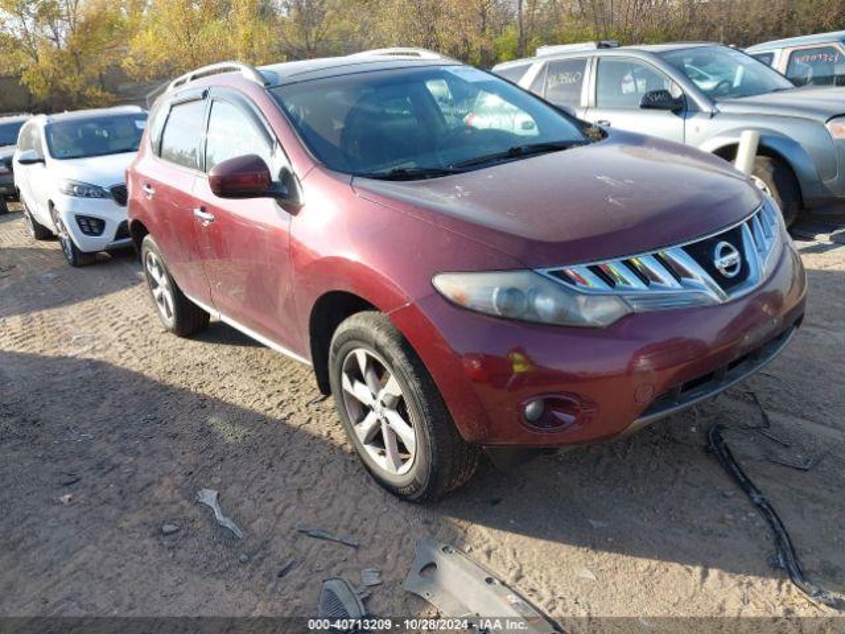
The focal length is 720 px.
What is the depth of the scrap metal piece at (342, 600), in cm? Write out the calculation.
Opposite edges: (317, 612), (367, 612)
Real size ≈ 17.8 cm
Size in the image = 367 − 317 = 50 px
Distance from the camera = focal length × real size / size in the image = 720 × 17.8 / 50 = 256.3 cm
